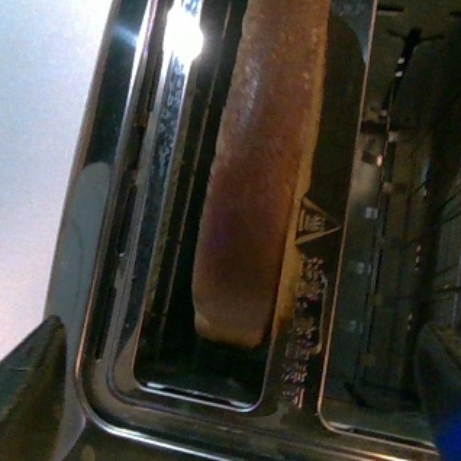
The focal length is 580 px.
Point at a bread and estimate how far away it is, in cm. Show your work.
Pixel: (268, 128)
Endpoints: (217, 136), (313, 150)
Apparent span = √((313 - 217)² + (150 - 136)²) = 97 px
Actual span ≈ 2.5 cm
Depth = focal length · actual span / apparent span = 580 · 2.5 / 97 = 14.9 cm
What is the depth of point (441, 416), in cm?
9.1
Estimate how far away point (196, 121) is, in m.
0.20
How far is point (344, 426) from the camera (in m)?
0.17
